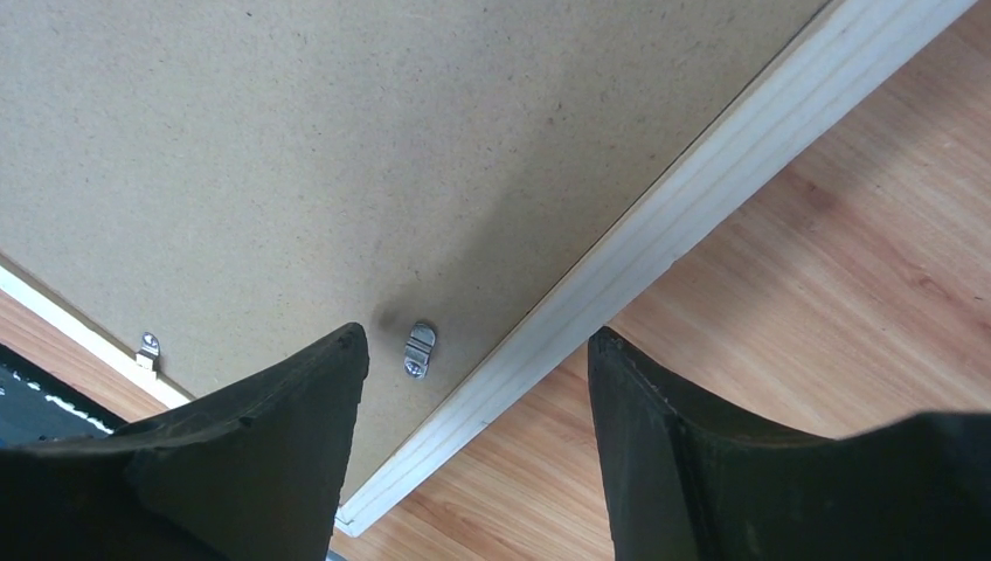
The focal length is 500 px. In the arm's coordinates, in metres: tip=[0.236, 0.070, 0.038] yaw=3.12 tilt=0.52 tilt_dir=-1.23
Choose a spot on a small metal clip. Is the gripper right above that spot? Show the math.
Small metal clip: pixel (421, 341)
Going straight down, the gripper lands at: (477, 323)
Gap right in the picture: about -0.020 m
Gap up in the picture: about -0.009 m
Picture right, in the arm's axes = (cos(yaw), sin(yaw)) = (cos(3.12), sin(3.12)) = (-1.000, 0.022)
Picture up, in the arm's axes = (-sin(yaw), cos(yaw)) = (-0.022, -1.000)
Move = gap right * picture right + gap up * picture up = -0.020 * (-1.000, 0.022) + (-0.009) * (-0.022, -1.000) = (0.020, 0.009) m
Target = tip + move = (0.236, 0.070) + (0.020, 0.009) = (0.256, 0.079) m
Distance to move = sqrt(0.020^2 + 0.009^2) = 0.022 m
Lined up (within 0.02 m)? 0.022 >= 0.02, so no
